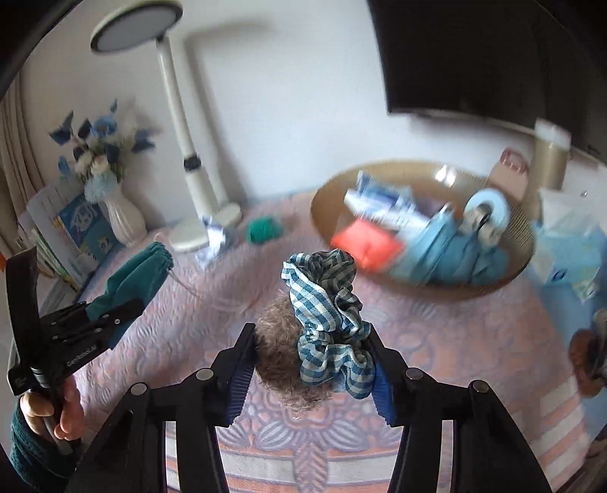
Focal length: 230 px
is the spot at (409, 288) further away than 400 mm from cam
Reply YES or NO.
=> NO
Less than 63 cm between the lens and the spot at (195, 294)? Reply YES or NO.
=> YES
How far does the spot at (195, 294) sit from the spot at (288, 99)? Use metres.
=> My estimate is 0.377 m.
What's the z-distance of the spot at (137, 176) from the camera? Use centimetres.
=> Depth: 43.3 cm.
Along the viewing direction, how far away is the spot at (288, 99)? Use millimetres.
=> It's roughly 357 mm from the lens.
